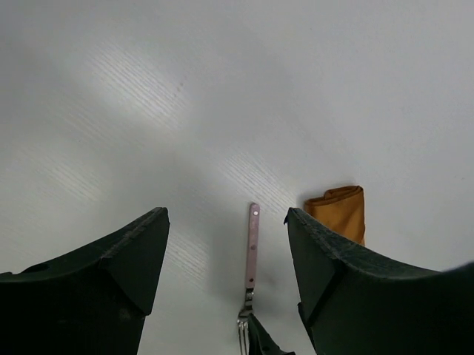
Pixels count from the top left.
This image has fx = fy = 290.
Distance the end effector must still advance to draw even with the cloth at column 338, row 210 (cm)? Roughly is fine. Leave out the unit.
13
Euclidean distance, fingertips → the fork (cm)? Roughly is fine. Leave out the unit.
23
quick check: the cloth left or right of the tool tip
right
